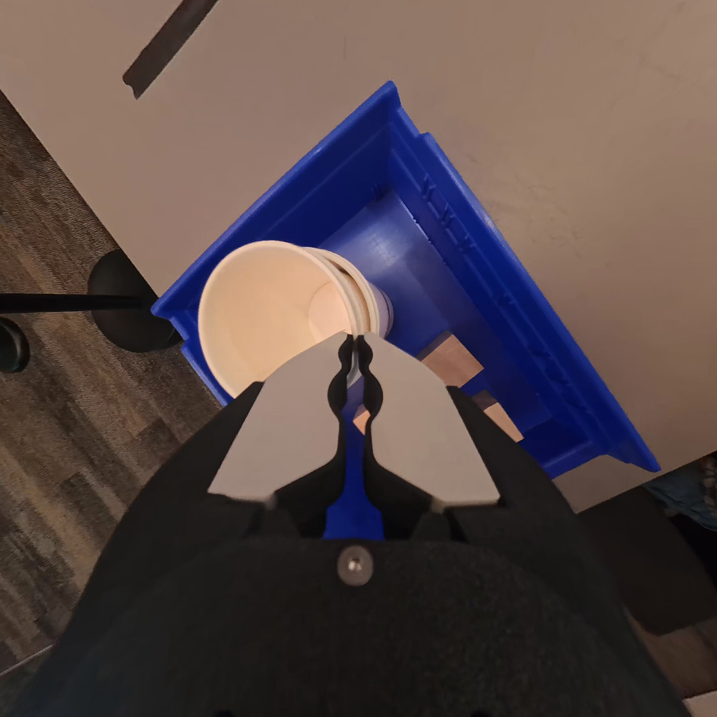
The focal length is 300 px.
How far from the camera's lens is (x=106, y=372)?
125.7 centimetres

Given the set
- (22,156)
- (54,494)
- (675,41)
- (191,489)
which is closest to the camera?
(191,489)

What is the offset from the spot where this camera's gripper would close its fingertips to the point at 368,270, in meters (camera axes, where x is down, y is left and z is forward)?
(-0.073, -0.011, 0.141)

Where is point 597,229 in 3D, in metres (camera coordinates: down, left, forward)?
(-0.108, -0.201, 0.252)

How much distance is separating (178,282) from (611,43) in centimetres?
36.7

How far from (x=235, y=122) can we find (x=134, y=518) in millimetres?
341

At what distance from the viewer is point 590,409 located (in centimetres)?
20.5

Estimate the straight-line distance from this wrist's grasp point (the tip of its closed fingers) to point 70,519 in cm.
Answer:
206.7

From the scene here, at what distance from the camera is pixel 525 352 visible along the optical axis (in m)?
0.241

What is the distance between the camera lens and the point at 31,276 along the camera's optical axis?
121.8cm

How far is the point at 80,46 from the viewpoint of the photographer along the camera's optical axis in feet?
0.943

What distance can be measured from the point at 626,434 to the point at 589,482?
0.142 meters

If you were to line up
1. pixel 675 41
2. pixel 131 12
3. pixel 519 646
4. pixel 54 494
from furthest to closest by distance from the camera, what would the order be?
pixel 54 494, pixel 131 12, pixel 675 41, pixel 519 646

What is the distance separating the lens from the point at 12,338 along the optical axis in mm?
1255

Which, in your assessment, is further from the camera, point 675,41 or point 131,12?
point 131,12

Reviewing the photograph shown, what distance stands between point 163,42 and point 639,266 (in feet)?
1.529

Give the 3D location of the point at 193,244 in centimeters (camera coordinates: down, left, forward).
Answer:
(-11.7, 16.9, 30.8)

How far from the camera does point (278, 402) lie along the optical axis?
8.7 centimetres

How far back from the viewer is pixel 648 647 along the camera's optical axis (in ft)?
3.713

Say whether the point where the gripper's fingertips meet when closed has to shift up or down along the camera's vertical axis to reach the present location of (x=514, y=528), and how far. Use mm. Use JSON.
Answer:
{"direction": "down", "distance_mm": 43}

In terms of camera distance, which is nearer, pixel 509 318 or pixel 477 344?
pixel 509 318

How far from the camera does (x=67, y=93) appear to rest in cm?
29.8

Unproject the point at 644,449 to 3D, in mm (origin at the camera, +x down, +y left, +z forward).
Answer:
(54, -172, 181)

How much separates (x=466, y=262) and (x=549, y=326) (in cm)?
7.8

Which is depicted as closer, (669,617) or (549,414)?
(549,414)

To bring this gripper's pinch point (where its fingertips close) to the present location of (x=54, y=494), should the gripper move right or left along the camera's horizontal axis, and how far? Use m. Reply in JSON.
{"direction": "left", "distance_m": 1.453}

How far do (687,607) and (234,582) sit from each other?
566 mm
